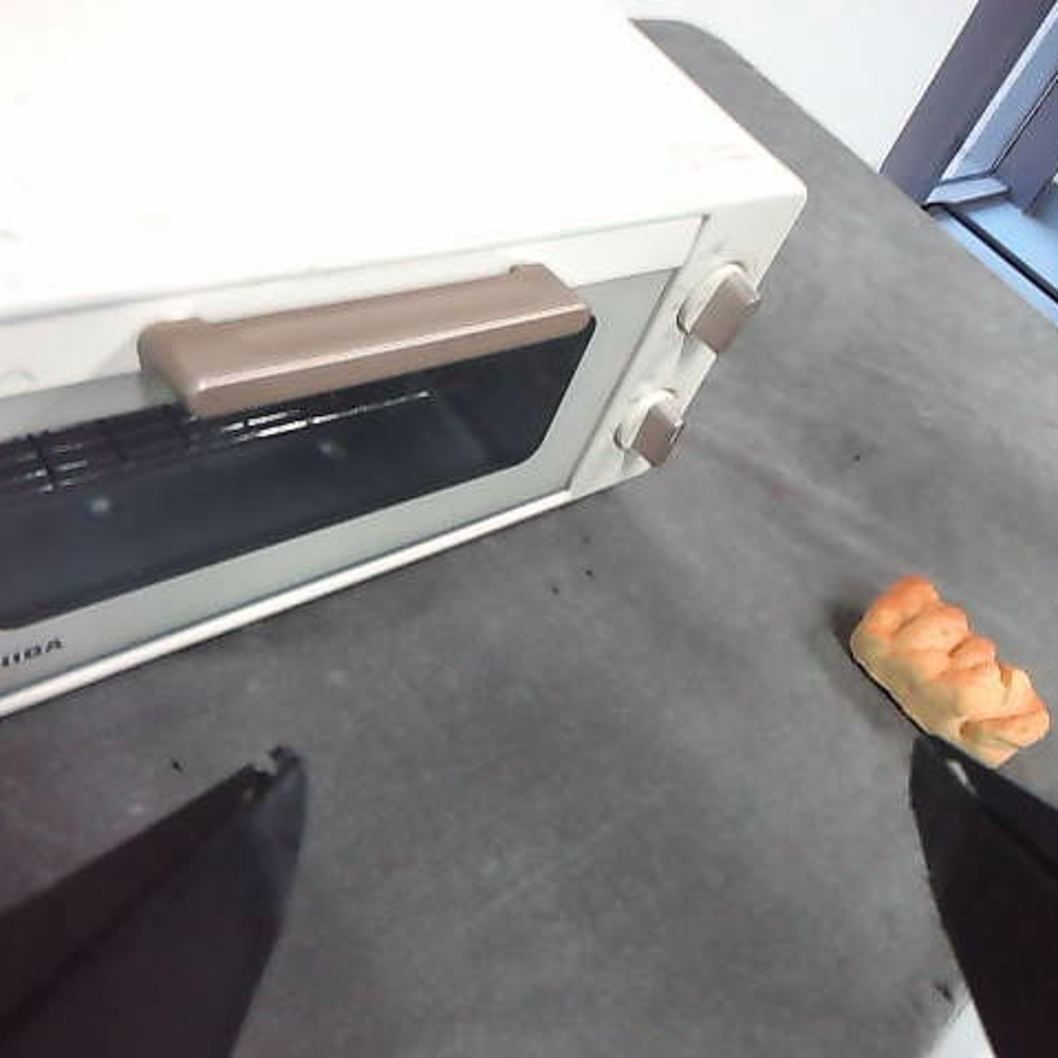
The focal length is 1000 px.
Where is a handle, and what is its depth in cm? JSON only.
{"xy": [234, 364], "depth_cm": 25.4}
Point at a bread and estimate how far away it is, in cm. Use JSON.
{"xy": [915, 644], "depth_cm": 52.4}
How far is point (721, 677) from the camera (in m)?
0.510
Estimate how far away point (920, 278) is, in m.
0.901
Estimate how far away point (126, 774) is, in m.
0.370
